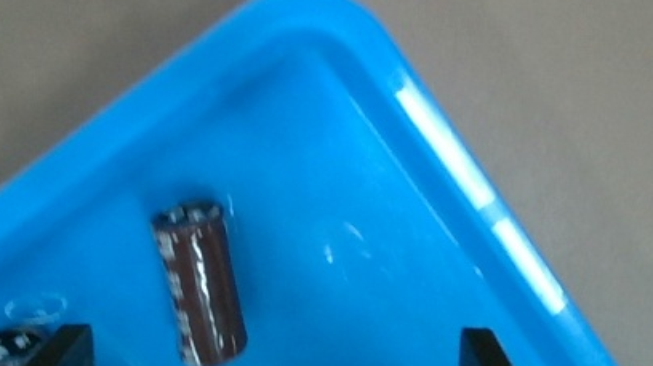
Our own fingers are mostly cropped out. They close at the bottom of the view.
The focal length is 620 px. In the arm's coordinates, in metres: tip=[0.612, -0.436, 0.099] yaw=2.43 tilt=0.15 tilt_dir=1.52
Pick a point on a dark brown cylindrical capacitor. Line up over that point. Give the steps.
Dark brown cylindrical capacitor: at (191, 235)
Spot straight below the gripper: (269, 224)
Error right in the image ≈ -0.030 m
Error up in the image ≈ 0.007 m
Image right, in the arm's axes = (cos(yaw), sin(yaw)) = (cos(2.43), sin(2.43)) = (-0.757, 0.653)
Image up, in the arm's axes = (-sin(yaw), cos(yaw)) = (-0.653, -0.757)
Move = error right * image right + error up * image up = -0.030 * (-0.757, 0.653) + 0.007 * (-0.653, -0.757) = (0.018, -0.025) m
Goal = tip + move = (0.612, -0.436) + (0.018, -0.025) = (0.630, -0.461) m
Length of the move = sqrt(0.018^2 + (-0.025)^2) = 0.031 m
Lined up to begin with (within 0.02 m)? 0.031 >= 0.02, so no
